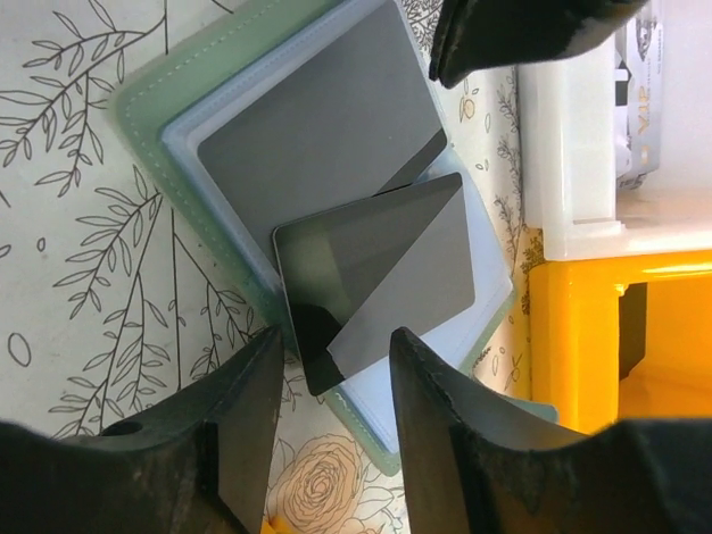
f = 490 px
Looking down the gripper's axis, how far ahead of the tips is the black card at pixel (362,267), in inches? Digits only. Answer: 1
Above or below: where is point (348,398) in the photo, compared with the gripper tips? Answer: below
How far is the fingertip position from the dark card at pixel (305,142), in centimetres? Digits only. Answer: 6
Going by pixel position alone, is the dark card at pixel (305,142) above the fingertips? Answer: yes
